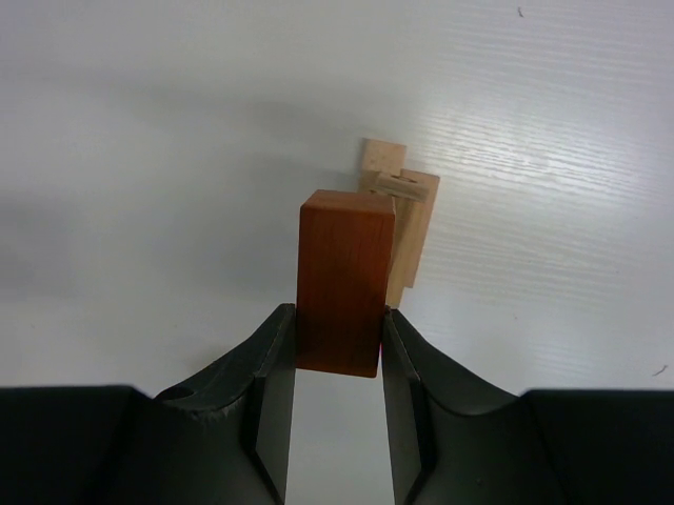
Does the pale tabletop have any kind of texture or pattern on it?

Yes, fine parallel lines like a faint wood grain show up where the light reflects off it.

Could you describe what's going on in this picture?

Two black gripper fingers reach in from the bottom of the view, with a reddish-brown block between their tips. Behind it, some light tan wooden pieces lie on a pale, slightly shiny surface. A couple of small dark specks are also visible on the surface.

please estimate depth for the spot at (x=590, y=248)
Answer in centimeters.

26.7

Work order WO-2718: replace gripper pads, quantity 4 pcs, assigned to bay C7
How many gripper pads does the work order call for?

4 pcs

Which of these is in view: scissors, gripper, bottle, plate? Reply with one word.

Gripper

